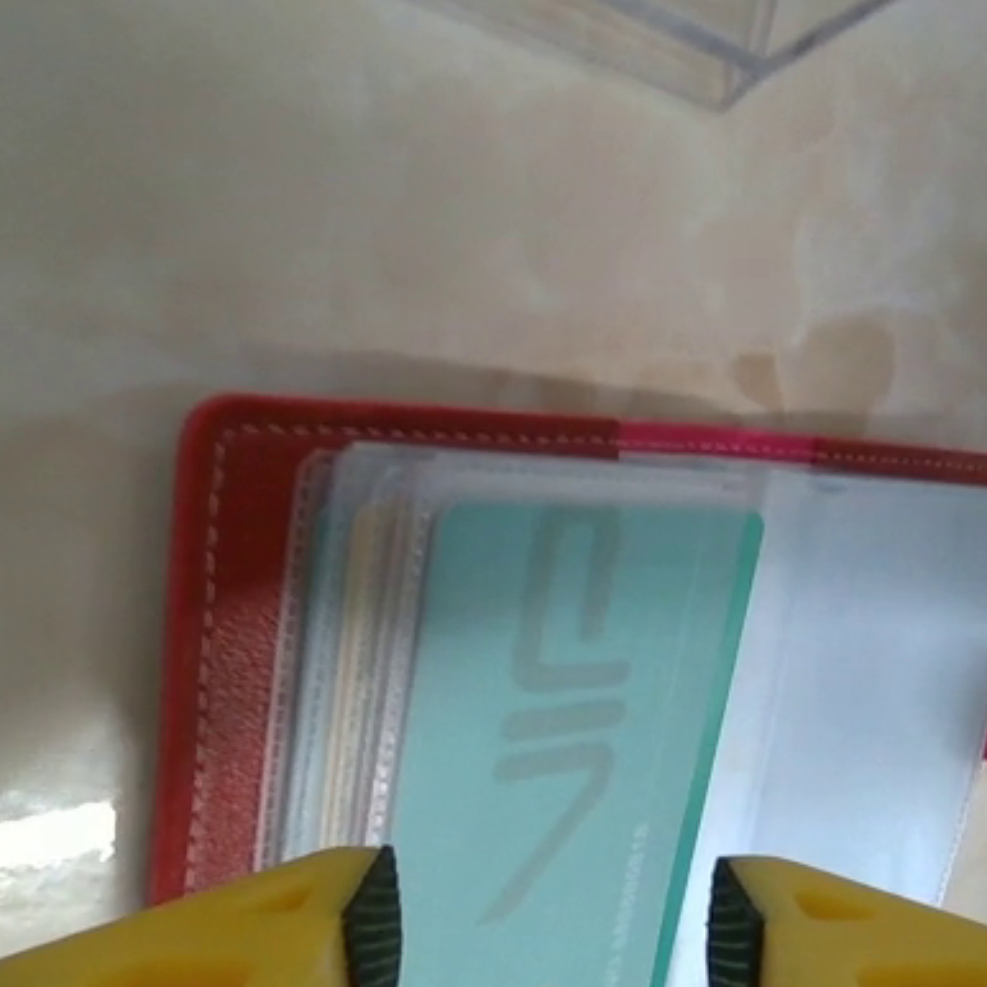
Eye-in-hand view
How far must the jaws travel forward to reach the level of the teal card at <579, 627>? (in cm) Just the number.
4.4
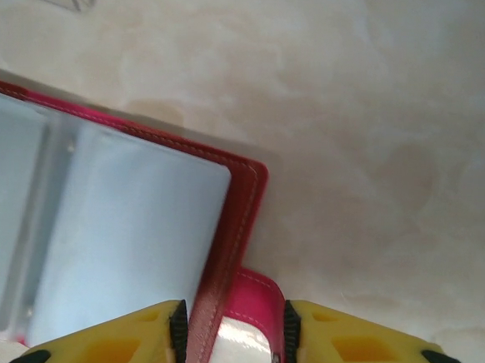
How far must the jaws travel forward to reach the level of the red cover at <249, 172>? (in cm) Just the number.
4.8
